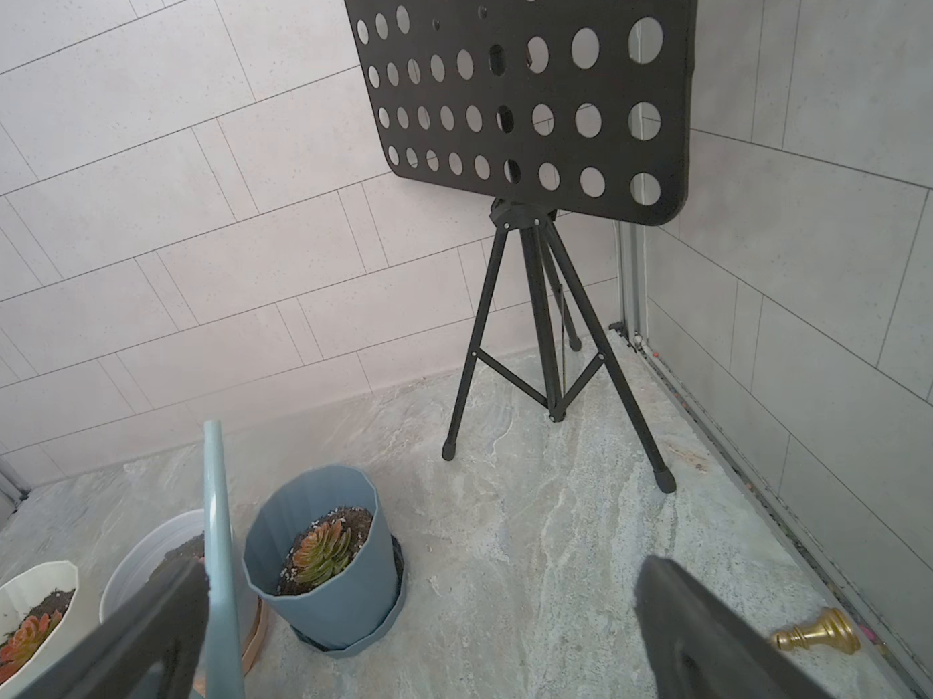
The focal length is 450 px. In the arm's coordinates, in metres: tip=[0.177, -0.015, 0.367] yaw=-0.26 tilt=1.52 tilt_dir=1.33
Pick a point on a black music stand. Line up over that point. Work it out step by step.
Black music stand: pixel (521, 9)
Where the gripper would land: below the picture
Error right in the picture ≈ 0.101 m
Error up in the picture ≈ 0.337 m
Picture right, in the arm's axes = (cos(yaw), sin(yaw)) = (cos(-0.26), sin(-0.26)) = (0.966, -0.257)
Picture up, in the arm's axes = (-sin(yaw), cos(yaw)) = (0.257, 0.966)
Move = error right * picture right + error up * picture up = 0.101 * (0.966, -0.257) + 0.337 * (0.257, 0.966) = (0.184, 0.300) m
Goal = tip + move = (0.177, -0.015) + (0.184, 0.300) = (0.361, 0.285) m
Length of the move = sqrt(0.184^2 + 0.300^2) = 0.352 m
Lined up before moving (within 0.02 m)? 0.352 >= 0.02, so no
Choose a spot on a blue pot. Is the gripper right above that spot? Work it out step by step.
Blue pot: pixel (338, 613)
Where the gripper would land: below the picture
Error right in the picture ≈ -0.167 m
Error up in the picture ≈ 0.176 m
Picture right, in the arm's axes = (cos(yaw), sin(yaw)) = (cos(-0.26), sin(-0.26)) = (0.966, -0.257)
Picture up, in the arm's axes = (-sin(yaw), cos(yaw)) = (0.257, 0.966)
Move = error right * picture right + error up * picture up = -0.167 * (0.966, -0.257) + 0.176 * (0.257, 0.966) = (-0.116, 0.213) m
Goal = tip + move = (0.177, -0.015) + (-0.116, 0.213) = (0.061, 0.198) m
Length of the move = sqrt((-0.116)^2 + 0.213^2) = 0.243 m
Lined up (within 0.02 m)? 0.243 >= 0.02, so no
